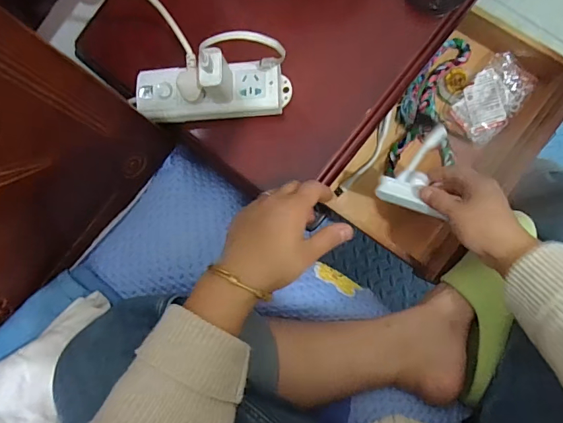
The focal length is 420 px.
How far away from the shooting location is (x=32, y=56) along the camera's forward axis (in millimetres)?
326

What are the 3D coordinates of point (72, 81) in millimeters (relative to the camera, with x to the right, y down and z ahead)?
(-187, -116, 366)

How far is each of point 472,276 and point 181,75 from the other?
16.32 inches

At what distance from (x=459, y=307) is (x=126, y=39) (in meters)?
0.520

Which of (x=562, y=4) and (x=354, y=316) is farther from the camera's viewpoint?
(x=562, y=4)

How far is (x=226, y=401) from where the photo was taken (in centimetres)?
31.7

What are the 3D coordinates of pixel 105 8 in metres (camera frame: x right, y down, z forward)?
(-0.221, -0.255, 0.517)

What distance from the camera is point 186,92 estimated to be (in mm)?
470

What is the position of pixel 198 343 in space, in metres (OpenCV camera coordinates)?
(-0.061, 0.097, 0.304)

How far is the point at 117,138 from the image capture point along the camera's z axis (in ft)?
1.436

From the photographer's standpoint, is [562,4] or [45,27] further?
[562,4]

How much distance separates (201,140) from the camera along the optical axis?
52.1cm

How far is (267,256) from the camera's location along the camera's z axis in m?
0.340

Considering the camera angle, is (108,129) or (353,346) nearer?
(108,129)

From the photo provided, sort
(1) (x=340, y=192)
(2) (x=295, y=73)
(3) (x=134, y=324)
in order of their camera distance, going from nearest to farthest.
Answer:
(3) (x=134, y=324) → (2) (x=295, y=73) → (1) (x=340, y=192)

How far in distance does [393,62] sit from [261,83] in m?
0.172

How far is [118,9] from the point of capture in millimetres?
513

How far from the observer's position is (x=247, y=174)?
0.532m

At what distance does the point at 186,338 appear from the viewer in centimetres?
30.5

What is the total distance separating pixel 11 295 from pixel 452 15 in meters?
0.625

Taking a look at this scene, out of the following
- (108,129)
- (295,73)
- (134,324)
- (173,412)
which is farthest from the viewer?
(295,73)

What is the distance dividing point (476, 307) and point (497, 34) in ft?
1.310

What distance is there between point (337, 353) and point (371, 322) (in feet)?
0.201
